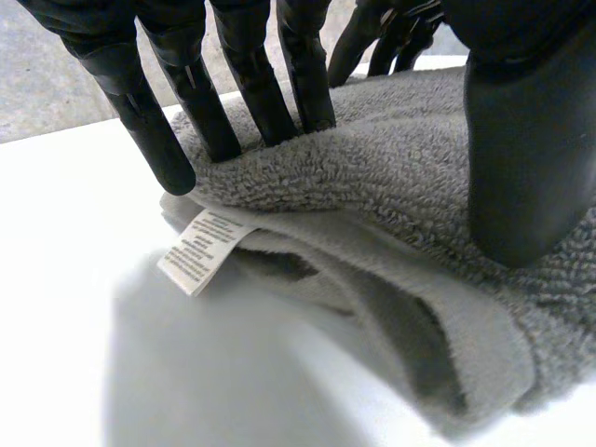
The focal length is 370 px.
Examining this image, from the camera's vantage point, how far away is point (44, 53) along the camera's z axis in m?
0.509

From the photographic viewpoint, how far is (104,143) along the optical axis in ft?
1.545

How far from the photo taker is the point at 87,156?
0.435 meters

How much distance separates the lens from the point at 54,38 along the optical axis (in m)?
0.510

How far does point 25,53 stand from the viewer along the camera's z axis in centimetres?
49.8

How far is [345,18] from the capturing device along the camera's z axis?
0.750m

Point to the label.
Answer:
(200, 250)

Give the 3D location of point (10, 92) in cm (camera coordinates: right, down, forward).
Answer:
(-40.1, -18.7, 50.4)

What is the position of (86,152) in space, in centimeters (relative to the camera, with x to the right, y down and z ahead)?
(-26.3, -9.2, 44.9)

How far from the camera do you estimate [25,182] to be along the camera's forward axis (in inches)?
15.17

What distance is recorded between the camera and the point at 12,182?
1.273 ft
